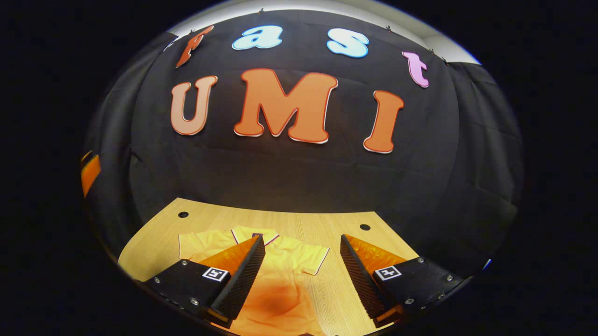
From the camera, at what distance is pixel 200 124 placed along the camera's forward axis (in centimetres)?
48.8

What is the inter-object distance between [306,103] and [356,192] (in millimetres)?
484

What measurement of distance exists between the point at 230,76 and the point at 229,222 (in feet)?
2.151

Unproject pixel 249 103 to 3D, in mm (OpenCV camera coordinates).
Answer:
(-180, -278, 466)

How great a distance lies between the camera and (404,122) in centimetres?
51.1

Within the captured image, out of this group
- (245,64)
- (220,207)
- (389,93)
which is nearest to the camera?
(245,64)

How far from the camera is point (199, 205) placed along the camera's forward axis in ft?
1.986

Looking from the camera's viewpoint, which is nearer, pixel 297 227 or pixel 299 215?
pixel 297 227

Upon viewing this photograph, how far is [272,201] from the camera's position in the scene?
2.139ft

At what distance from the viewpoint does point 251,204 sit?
0.653m

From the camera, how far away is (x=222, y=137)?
1.705 feet

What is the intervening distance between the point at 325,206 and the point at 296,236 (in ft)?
0.762

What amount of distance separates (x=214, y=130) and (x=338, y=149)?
1.628ft

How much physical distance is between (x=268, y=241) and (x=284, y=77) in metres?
0.645

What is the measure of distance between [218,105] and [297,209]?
609 millimetres

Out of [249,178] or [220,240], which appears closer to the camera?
[220,240]

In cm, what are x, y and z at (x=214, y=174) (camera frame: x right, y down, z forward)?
(-37.7, 1.1, 58.5)

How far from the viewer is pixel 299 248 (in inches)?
17.35

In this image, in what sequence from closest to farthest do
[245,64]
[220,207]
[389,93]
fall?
[245,64]
[389,93]
[220,207]

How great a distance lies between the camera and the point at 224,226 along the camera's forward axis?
1.648 ft

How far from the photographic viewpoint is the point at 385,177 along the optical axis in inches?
24.68

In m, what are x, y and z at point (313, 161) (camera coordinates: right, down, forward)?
(0.051, -0.048, 0.577)

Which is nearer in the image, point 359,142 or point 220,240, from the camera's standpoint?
point 220,240
